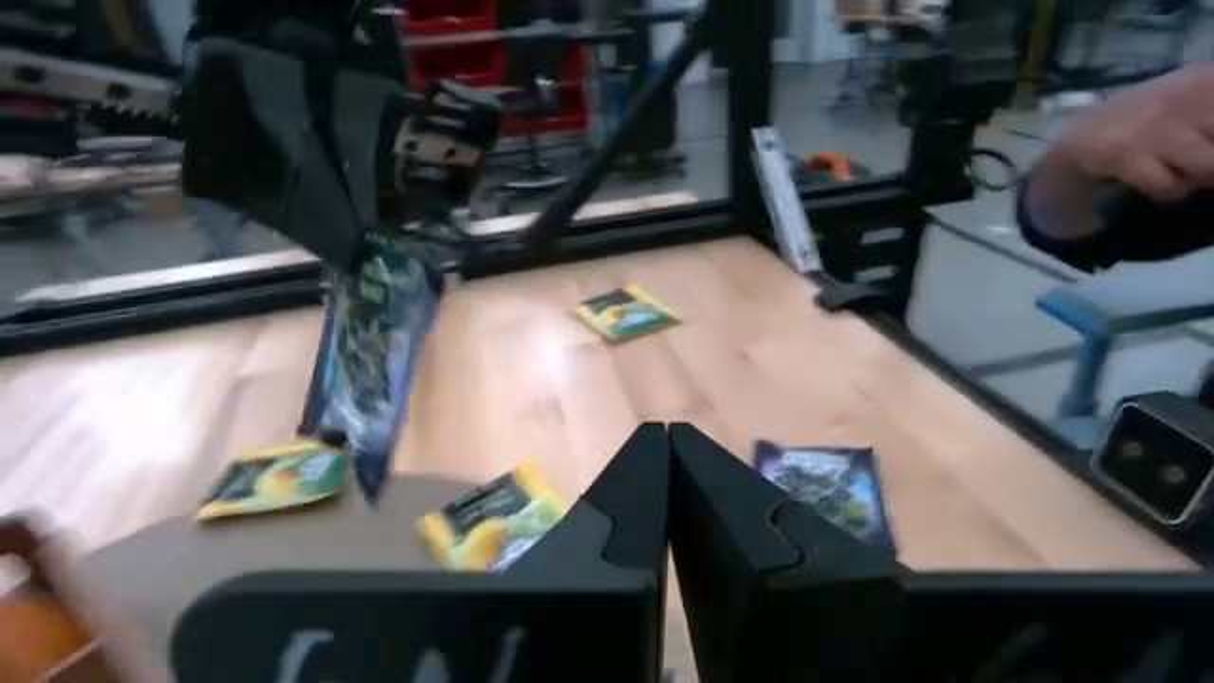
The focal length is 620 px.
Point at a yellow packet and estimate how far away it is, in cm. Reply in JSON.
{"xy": [490, 524], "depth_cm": 30.4}
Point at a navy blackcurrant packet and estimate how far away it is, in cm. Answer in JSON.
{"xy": [827, 477], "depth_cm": 31.6}
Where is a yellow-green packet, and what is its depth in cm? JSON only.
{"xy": [285, 477], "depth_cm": 34.8}
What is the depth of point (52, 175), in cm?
148.7
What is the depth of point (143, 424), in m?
0.42
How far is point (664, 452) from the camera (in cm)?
9.1
